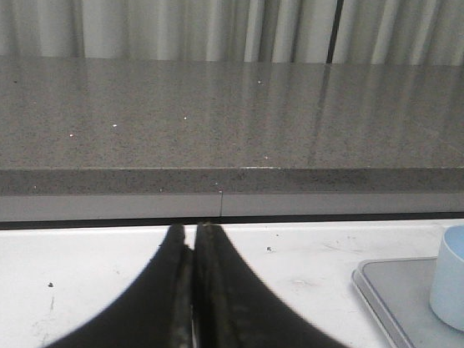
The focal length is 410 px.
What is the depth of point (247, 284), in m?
0.09
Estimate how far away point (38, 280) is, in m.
0.48
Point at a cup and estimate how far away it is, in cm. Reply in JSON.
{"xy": [448, 283], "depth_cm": 38.2}
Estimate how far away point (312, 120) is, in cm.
73.2
